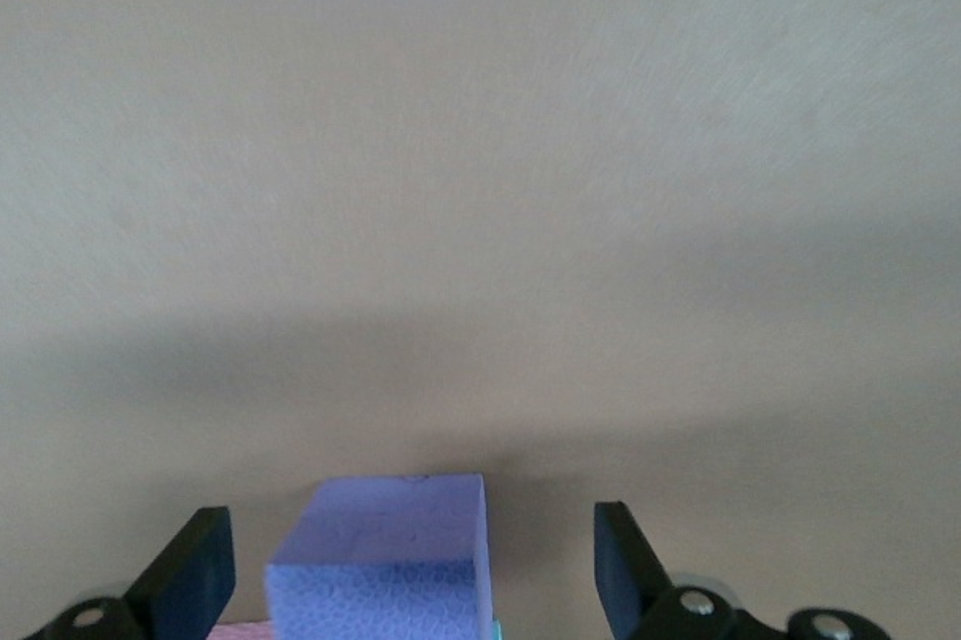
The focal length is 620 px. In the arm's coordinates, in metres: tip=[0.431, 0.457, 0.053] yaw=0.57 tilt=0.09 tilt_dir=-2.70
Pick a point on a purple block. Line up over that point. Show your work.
Purple block: at (382, 572)
Spot straight below the gripper: (436, 447)
Error right in the image ≈ -0.006 m
Error up in the image ≈ -0.008 m
Image right, in the arm's axes = (cos(yaw), sin(yaw)) = (cos(0.57), sin(0.57)) = (0.842, 0.540)
Image up, in the arm's axes = (-sin(yaw), cos(yaw)) = (-0.540, 0.842)
Move = error right × image right + error up × image up = -0.006 × (0.842, 0.540) + (-0.008) × (-0.540, 0.842) = (-0.001, -0.010) m
Target = tip + move = (0.431, 0.457) + (-0.001, -0.010) = (0.430, 0.447) m
Length of the move = √((-0.001)² + (-0.010)²) = 0.010 m
Already lined up (within 0.02 m)? 0.010 < 0.02, so yes
